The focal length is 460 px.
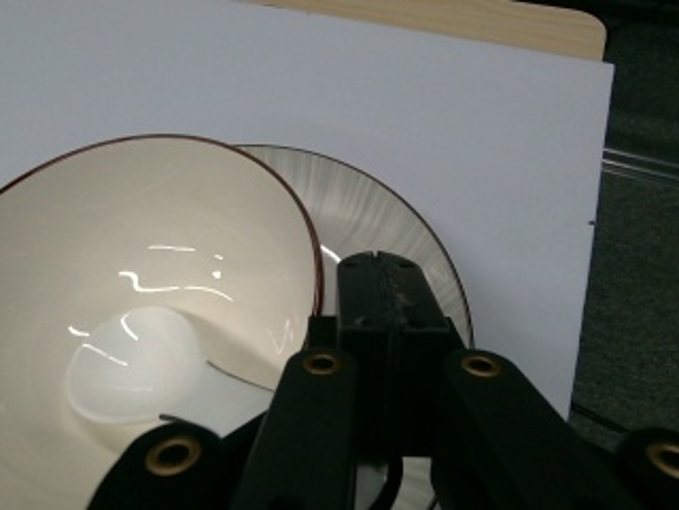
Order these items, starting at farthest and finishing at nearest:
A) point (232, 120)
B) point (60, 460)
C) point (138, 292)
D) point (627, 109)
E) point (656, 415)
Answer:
point (627, 109), point (656, 415), point (232, 120), point (138, 292), point (60, 460)

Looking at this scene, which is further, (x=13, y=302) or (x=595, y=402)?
(x=595, y=402)

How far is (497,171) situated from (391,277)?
155 millimetres

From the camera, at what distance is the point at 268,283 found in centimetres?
16.3

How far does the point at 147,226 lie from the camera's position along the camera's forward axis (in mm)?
161

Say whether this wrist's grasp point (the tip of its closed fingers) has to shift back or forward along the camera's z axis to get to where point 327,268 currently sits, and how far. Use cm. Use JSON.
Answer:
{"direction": "forward", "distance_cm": 8.2}

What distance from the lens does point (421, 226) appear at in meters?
0.180

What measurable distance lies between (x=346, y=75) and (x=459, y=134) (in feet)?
0.264

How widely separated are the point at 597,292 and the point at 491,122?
2.893 ft

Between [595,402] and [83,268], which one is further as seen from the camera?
[595,402]

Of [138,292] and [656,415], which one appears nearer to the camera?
[138,292]

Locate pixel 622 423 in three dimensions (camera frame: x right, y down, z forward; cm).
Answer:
(51.3, 30.6, 84.2)

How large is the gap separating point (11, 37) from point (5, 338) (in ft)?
0.927

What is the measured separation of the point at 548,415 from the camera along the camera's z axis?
0.201ft

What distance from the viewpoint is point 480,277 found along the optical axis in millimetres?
203

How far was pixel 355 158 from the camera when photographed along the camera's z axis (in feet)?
0.795

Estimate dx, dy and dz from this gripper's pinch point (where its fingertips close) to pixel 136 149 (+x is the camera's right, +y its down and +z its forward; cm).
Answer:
(-7.2, -4.3, 3.6)

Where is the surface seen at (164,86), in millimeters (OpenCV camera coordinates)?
(-107, -103, 278)

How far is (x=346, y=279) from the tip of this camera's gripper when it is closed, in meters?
0.011

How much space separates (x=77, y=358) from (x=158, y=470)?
0.130 metres

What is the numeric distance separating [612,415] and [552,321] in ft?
2.701

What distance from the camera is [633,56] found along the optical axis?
1.417 meters

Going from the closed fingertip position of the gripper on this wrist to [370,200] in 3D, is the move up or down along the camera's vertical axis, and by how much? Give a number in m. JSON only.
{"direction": "up", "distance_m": 0.031}

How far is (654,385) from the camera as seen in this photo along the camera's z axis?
0.876 meters

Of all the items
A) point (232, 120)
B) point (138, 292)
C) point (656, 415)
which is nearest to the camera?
point (138, 292)

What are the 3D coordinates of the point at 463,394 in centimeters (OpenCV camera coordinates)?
(1.8, 2.0, 6.6)

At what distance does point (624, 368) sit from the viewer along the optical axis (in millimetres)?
897
